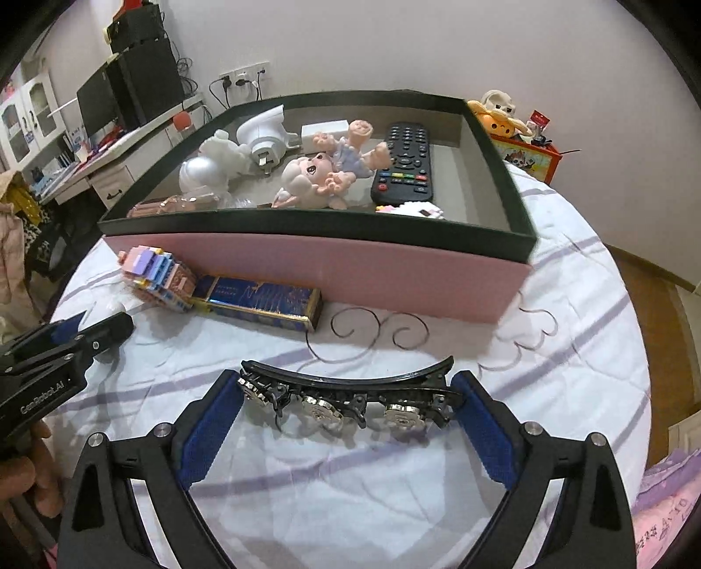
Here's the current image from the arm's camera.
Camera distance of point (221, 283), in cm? 14.7 cm.
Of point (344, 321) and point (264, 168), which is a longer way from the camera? Point (264, 168).
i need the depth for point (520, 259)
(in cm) 9.3 cm.
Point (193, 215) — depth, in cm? 11.5 cm.
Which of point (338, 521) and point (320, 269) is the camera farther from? Point (320, 269).
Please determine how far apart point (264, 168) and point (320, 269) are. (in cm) 16.5 cm.
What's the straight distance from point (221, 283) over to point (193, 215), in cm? 4.5 cm.
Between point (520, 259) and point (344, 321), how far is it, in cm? 9.1 cm.
